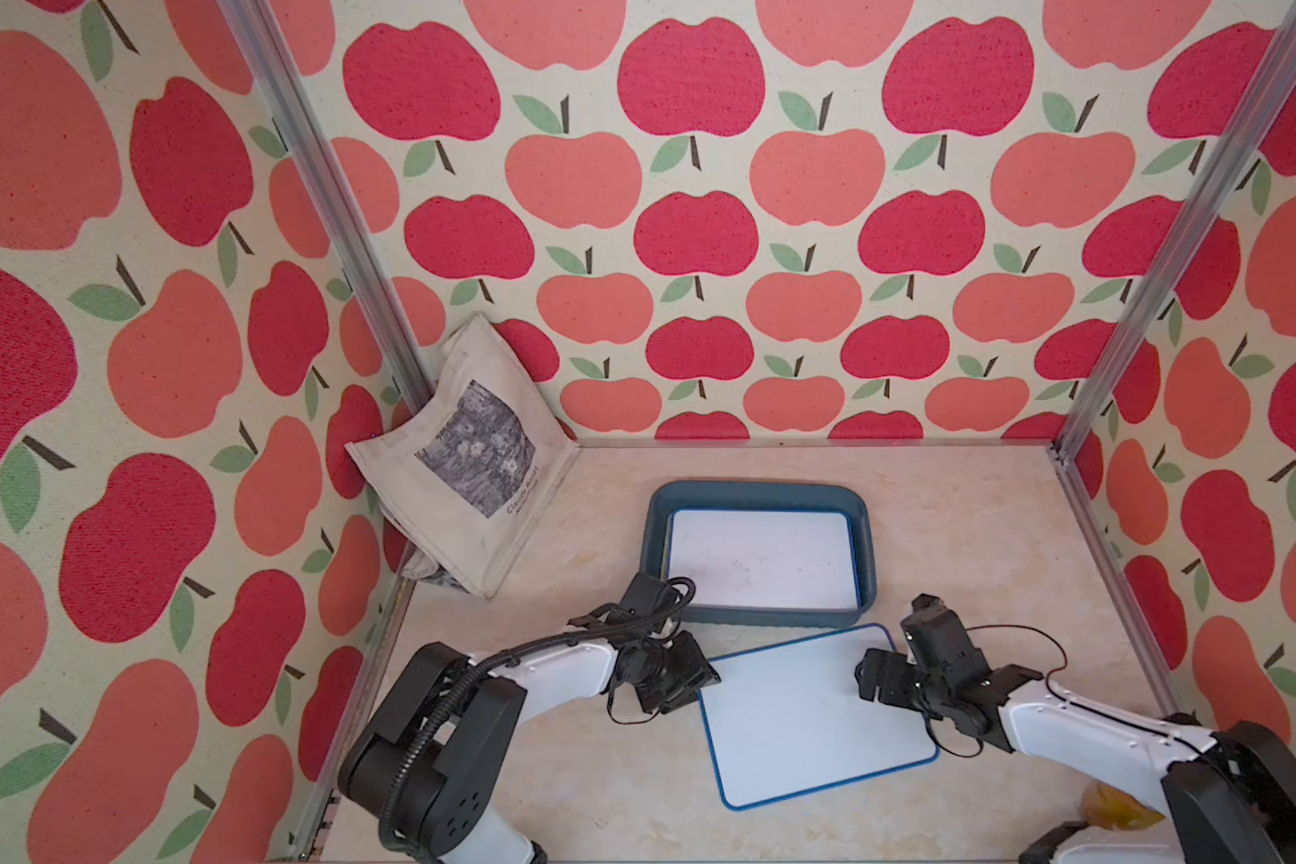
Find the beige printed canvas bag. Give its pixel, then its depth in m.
(462, 485), 1.041 m
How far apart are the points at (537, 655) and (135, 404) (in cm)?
44.8
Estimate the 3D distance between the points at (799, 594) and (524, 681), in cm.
57.1
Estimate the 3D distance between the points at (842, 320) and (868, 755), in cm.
67.6
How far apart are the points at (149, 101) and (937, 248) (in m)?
0.954
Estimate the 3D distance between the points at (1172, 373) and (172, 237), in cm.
128.3
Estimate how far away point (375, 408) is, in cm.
105.8
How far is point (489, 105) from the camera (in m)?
0.835
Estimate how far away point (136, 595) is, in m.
0.611
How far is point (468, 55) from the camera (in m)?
0.796
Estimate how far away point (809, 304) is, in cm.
105.8
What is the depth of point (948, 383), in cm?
117.5
